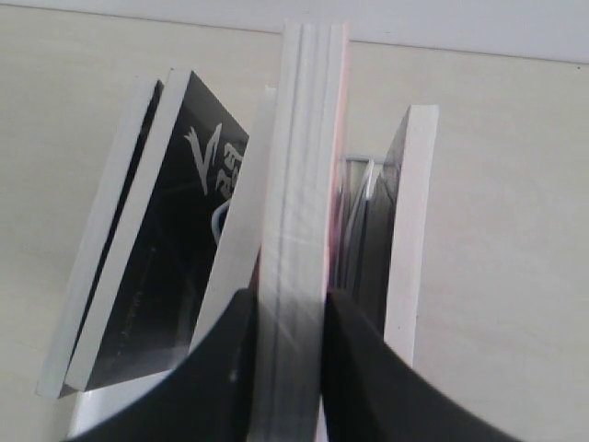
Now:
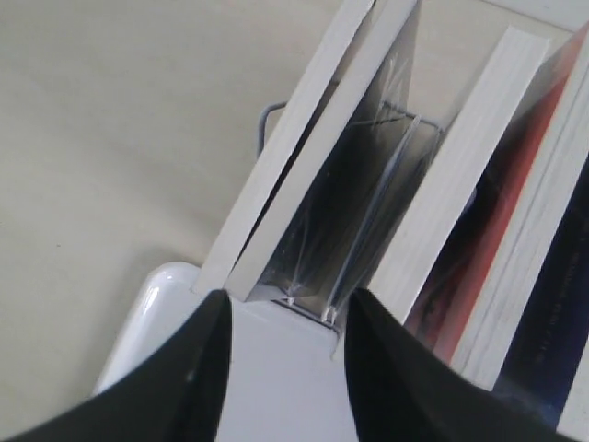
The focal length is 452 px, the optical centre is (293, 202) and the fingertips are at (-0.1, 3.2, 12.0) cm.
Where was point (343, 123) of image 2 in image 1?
[142, 216]
